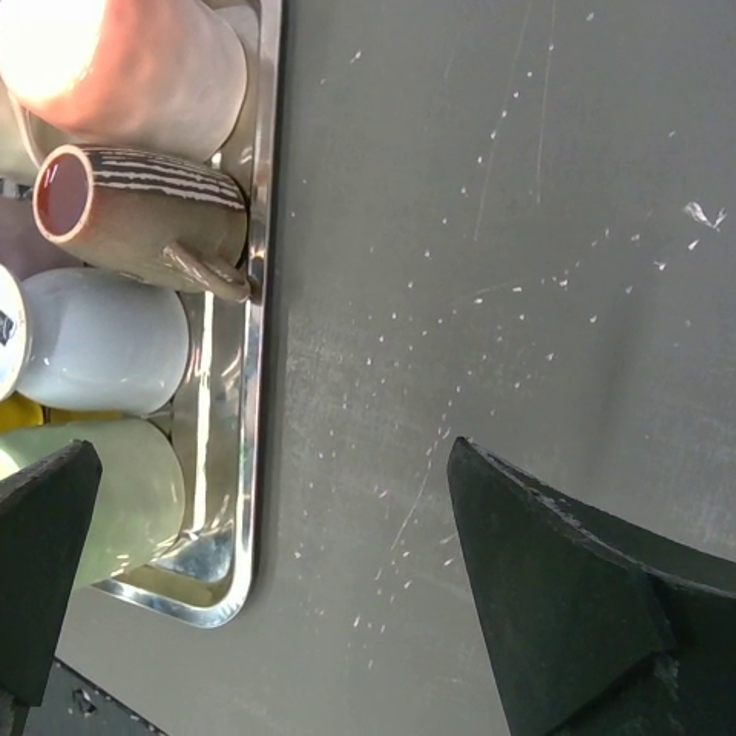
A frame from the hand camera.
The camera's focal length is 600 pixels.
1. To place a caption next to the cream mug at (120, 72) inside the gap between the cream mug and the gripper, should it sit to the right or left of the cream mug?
Right
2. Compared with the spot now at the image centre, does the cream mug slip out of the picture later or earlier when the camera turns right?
Earlier
